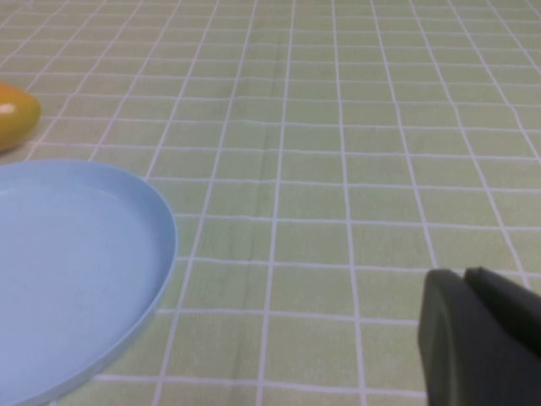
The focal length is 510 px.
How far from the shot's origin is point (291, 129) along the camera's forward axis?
1.437 feet

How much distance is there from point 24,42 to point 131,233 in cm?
37.4

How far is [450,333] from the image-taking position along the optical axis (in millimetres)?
91

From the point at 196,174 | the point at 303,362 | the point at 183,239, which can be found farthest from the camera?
the point at 196,174

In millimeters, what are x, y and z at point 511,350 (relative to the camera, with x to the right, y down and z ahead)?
(38, 21, 81)

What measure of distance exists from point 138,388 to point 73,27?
51.0cm

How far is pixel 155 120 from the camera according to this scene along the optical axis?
1.477 feet

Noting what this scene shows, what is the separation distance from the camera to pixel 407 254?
32.2 cm

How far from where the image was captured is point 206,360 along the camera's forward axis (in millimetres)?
262

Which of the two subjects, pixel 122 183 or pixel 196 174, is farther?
pixel 196 174

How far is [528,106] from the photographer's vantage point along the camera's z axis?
0.470 metres

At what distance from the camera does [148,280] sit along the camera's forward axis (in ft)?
0.986

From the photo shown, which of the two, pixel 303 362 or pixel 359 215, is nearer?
pixel 303 362

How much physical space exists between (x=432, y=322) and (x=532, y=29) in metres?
0.627

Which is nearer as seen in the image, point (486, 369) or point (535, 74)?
point (486, 369)

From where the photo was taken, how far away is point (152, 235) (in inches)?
12.78

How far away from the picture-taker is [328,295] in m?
0.296

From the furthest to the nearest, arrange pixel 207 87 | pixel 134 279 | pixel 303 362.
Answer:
pixel 207 87 → pixel 134 279 → pixel 303 362

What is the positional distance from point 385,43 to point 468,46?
0.300ft

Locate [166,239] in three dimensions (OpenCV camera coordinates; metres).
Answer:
(-0.062, 0.016, 0.312)

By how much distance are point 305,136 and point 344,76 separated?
123 millimetres

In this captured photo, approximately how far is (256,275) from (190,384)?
0.259 feet

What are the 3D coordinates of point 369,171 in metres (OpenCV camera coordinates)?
(0.077, -0.033, 0.391)
